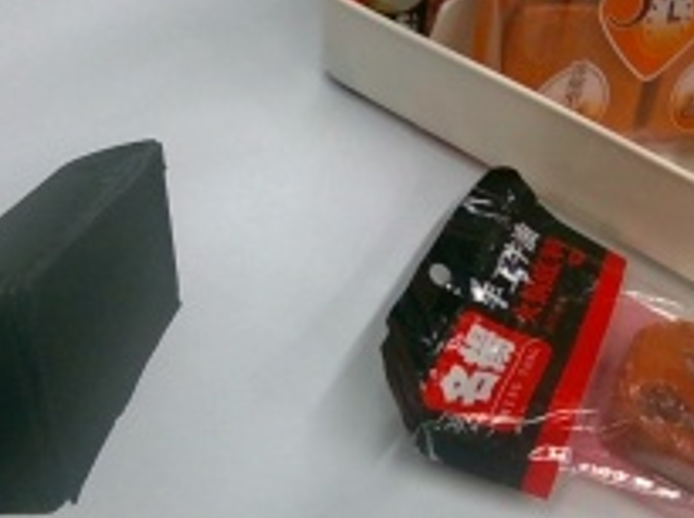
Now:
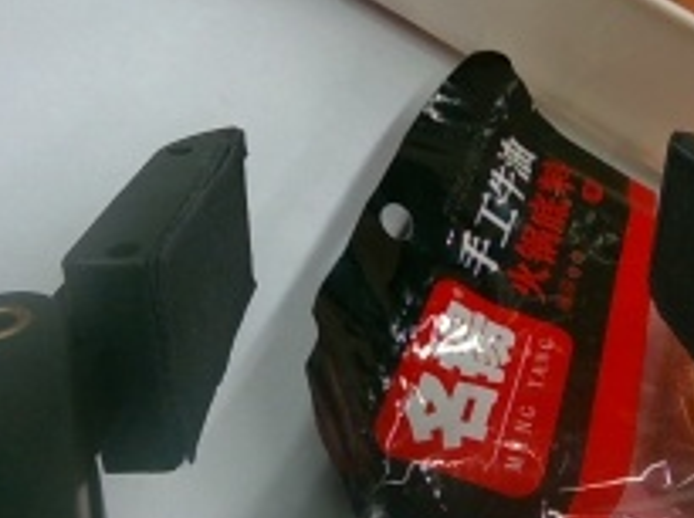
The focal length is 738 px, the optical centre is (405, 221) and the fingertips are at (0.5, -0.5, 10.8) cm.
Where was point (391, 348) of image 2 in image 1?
[433, 349]
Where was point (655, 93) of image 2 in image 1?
[620, 193]
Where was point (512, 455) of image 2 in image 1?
[504, 409]
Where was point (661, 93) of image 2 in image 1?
[624, 193]
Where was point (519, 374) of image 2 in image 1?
[514, 366]
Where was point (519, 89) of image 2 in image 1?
[527, 191]
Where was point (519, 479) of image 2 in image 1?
[506, 423]
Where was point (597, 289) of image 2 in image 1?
[573, 319]
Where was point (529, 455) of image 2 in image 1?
[514, 410]
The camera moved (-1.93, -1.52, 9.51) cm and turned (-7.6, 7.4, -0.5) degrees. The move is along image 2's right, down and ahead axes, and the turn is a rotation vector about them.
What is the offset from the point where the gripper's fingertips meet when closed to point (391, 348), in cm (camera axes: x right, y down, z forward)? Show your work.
Match in image 1: (433, 349)
Lens distortion: small
Without the rotation = (433, 349) rotated by (7.6, -7.4, 0.5) degrees = (337, 250)
Disparity in y = 250 - 348 = -98 px
Pixels from centre = 250 - 221 = 29 px
Depth = (focal length × move down - pixels from centre × move ahead) / disparity = (738 × (-1.52) - 29 × 9.51) / (-98) = (-1121.76 - 275.79) / (-98) = -1397.55 / (-98) = 14.3 cm
Right of the camera = (x - centre x) × depth / focal length = (391 - 405) × 14.3 / 738 = -0.3 cm
Down from the camera = (y - centre y) × depth / focal length = (348 - 221) × 14.3 / 738 = 2.5 cm
From the fingertips = (right, down, depth) - fingertips = (-0.3, 2.5, 14.3) - (0.5, -0.5, 10.8) = (-0.8, 3.0, 3.5) cm
If I closed now, would that point be between the fingertips? no
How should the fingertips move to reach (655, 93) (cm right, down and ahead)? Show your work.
Match in image 1: (620, 193)
Lens distortion: small
Without the rotation = (620, 193) rotated by (7.6, -7.4, 0.5) degrees = (523, 97)
Disparity in x = 523 - 655 = -132 px
Pixels from centre = 523 - 405 = 118 px
Depth = (focal length × move right - pixels from centre × move ahead) / disparity = (738 × (-1.93) - 118 × 9.51) / (-132) = (-1424.34 - 1122.18) / (-132) = -2546.52 / (-132) = 19.3 cm
Right of the camera = (x - centre x) × depth / focal length = (655 - 405) × 19.3 / 738 = 6.5 cm
Down from the camera = (y - centre y) × depth / focal length = (93 - 221) × 19.3 / 738 = -3.3 cm
From the fingertips = (right, down, depth) - fingertips = (6.5, -3.3, 19.3) - (0.5, -0.5, 10.8) = (6.0, -2.8, 8.5) cm
If I closed now, would that point be between the fingertips? no
